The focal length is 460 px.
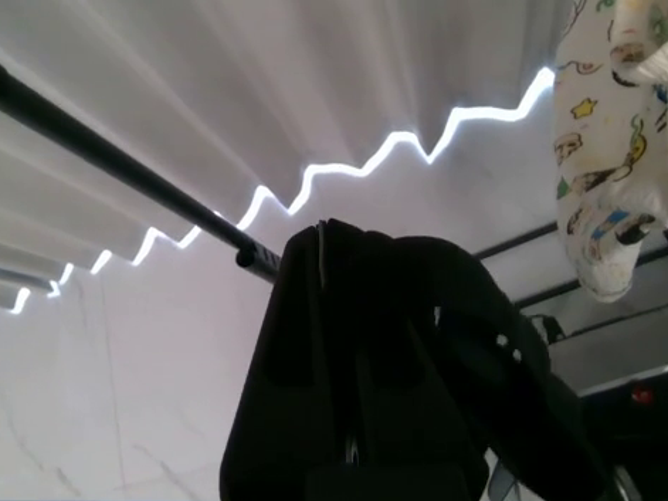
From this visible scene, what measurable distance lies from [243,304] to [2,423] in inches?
39.70

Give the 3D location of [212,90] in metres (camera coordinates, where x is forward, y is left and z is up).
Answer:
(1.019, 0.275, 0.359)

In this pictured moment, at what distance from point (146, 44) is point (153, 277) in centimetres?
80.3

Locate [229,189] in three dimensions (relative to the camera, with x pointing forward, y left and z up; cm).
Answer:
(142.4, 33.1, 18.9)

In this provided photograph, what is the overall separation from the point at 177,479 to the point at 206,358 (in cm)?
35.3

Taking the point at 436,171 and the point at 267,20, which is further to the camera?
the point at 436,171

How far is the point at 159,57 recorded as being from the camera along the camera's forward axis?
0.90 m

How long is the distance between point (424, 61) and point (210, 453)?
46.36 inches

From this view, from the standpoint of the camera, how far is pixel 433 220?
1.28 meters

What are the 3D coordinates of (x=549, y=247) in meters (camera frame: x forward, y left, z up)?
(1.193, -0.520, 0.006)

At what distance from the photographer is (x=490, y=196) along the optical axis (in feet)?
4.15

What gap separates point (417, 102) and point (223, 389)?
0.97 m

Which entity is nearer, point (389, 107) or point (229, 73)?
point (229, 73)

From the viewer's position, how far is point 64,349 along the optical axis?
1494 millimetres

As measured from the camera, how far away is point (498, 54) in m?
1.17

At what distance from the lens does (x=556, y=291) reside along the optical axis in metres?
1.17

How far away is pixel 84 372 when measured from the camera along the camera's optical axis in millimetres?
1456

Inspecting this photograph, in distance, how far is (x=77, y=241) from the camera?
4.855ft

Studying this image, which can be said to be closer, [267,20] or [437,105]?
[267,20]

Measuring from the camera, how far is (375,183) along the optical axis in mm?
1353

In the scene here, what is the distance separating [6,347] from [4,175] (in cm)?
77.9
